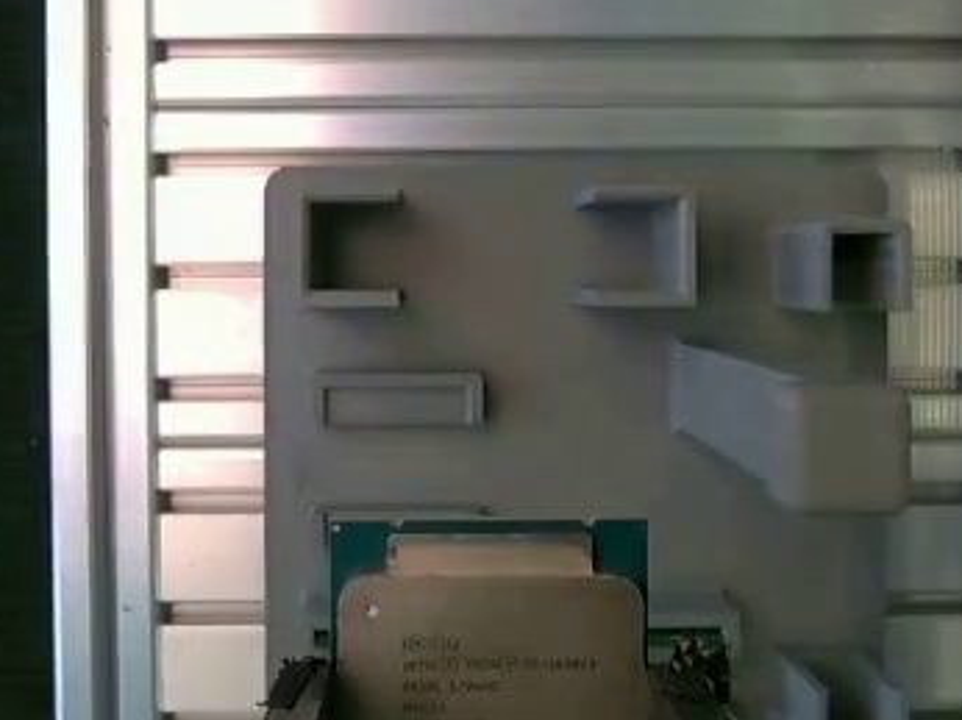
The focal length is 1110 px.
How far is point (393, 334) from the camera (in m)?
0.382
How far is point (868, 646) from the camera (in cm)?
38.5
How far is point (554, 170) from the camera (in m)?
0.382
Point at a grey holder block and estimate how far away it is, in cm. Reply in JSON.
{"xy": [824, 443], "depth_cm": 24.3}
